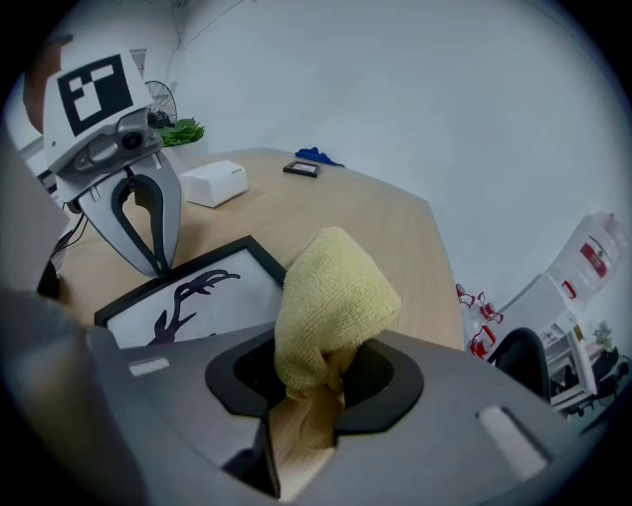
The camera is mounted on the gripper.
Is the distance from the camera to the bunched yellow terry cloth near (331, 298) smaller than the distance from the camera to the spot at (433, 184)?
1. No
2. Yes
2. Yes
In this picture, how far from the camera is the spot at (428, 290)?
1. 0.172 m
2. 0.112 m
1. 0.172 m
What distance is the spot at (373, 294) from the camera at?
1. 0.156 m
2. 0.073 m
2. 0.073 m
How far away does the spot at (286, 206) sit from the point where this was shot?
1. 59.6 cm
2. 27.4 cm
2. 27.4 cm
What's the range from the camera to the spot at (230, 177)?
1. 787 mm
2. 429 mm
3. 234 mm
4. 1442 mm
3. 234 mm
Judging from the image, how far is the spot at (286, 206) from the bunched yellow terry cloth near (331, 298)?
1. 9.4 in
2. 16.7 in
1. 9.4 in
